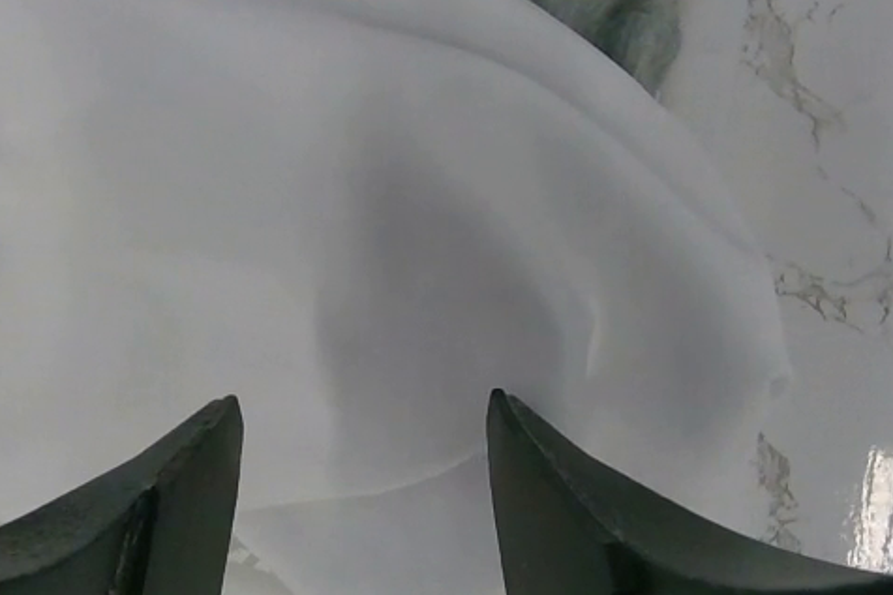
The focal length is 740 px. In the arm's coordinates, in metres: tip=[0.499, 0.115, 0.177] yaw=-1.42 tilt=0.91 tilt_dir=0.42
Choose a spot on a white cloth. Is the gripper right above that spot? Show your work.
White cloth: pixel (126, 143)
Spot straight below the gripper: (405, 394)
Error right in the picture ≈ -0.071 m
Error up in the picture ≈ 0.064 m
Picture right, in the arm's axes = (cos(yaw), sin(yaw)) = (cos(-1.42), sin(-1.42)) = (0.150, -0.989)
Picture up, in the arm's axes = (-sin(yaw), cos(yaw)) = (0.989, 0.150)
Move = error right × picture right + error up × picture up = -0.071 × (0.150, -0.989) + 0.064 × (0.989, 0.150) = (0.053, 0.080) m
Target = tip + move = (0.499, 0.115) + (0.053, 0.080) = (0.552, 0.195) m
Distance to move = √(0.053² + 0.080²) = 0.096 m
Lined up (within 0.02 m)? 0.096 ≥ 0.02, so no
